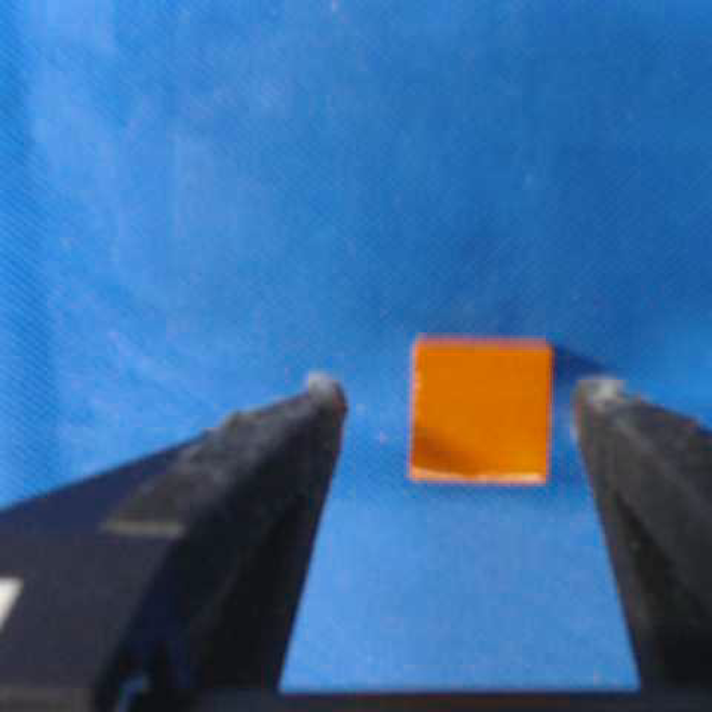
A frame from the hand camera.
The block sits eighteen centimetres from the camera.
